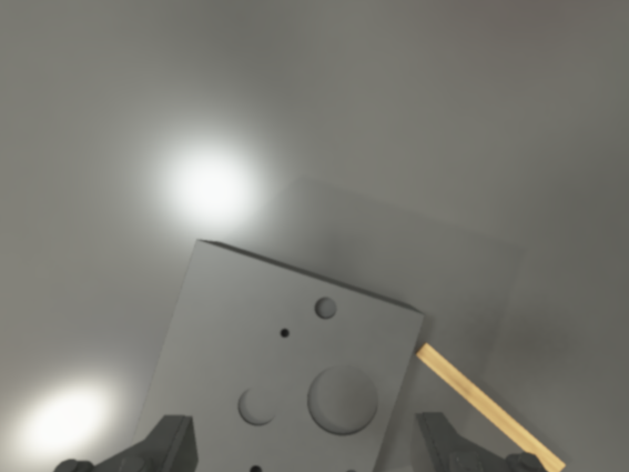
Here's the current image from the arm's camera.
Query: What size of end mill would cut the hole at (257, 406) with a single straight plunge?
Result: 3 cm.
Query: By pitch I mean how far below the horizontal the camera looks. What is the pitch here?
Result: 86°.
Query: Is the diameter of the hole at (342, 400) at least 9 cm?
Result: No.
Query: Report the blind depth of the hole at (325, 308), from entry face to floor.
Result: 1 cm.
